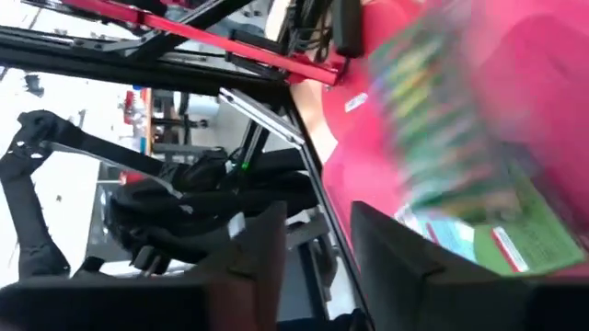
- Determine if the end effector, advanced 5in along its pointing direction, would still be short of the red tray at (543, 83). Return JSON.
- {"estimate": false}
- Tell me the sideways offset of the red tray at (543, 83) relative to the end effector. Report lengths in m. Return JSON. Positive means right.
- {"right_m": 0.137}
